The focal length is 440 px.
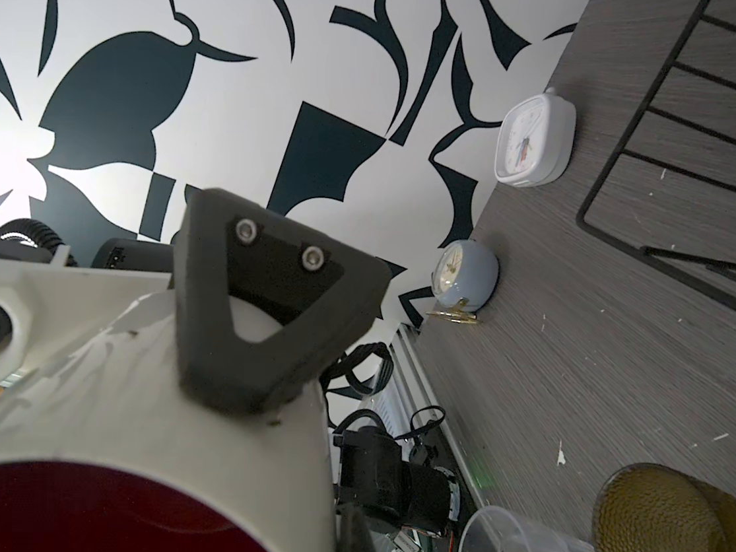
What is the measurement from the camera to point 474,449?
522 millimetres

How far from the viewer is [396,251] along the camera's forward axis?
0.746 meters

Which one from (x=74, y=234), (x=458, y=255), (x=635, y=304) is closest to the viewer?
(x=635, y=304)

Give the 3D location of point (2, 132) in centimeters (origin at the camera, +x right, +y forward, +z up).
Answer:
(-50.3, 56.0, 18.6)

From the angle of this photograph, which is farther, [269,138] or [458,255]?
[269,138]

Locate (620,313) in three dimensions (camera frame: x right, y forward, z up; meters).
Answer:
(0.212, 0.404, -0.031)

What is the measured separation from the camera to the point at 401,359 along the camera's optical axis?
75.2cm

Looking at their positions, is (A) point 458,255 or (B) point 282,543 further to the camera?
(A) point 458,255

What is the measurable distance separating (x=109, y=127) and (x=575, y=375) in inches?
25.04

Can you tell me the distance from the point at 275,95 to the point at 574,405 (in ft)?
1.670

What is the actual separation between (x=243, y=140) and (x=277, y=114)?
0.199ft

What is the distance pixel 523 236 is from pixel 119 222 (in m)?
0.569

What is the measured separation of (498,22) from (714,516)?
59.9 cm

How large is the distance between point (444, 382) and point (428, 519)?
17.8cm

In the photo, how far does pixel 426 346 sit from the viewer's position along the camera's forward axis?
0.697m

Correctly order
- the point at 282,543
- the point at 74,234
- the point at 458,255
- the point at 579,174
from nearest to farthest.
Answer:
the point at 282,543, the point at 579,174, the point at 458,255, the point at 74,234

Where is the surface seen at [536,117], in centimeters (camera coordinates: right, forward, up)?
(18.9, 52.9, 16.9)

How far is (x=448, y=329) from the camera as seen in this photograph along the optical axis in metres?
0.651

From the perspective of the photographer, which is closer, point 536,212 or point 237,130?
point 536,212

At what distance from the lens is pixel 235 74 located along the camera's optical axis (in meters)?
0.595

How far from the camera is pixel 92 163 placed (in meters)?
0.598

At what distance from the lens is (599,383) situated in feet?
1.323

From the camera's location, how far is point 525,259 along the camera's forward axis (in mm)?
542
